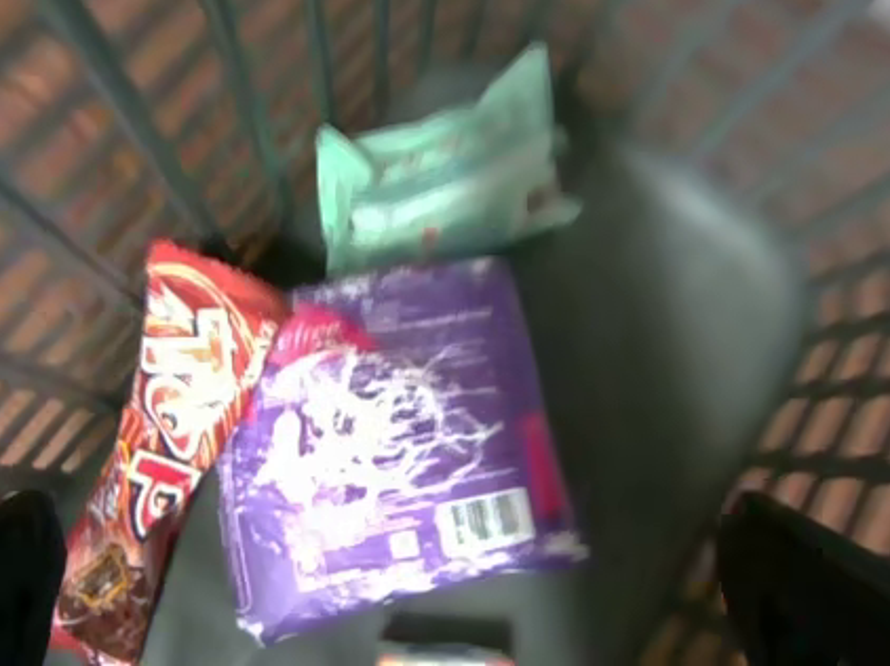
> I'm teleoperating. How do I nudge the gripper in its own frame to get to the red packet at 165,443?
8.3cm to the left, 9.3cm down, 13.4cm forward
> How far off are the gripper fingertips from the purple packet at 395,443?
15.5cm
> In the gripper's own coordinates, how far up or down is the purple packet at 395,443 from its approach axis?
8.8cm down
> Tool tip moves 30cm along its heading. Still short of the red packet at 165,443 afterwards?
No
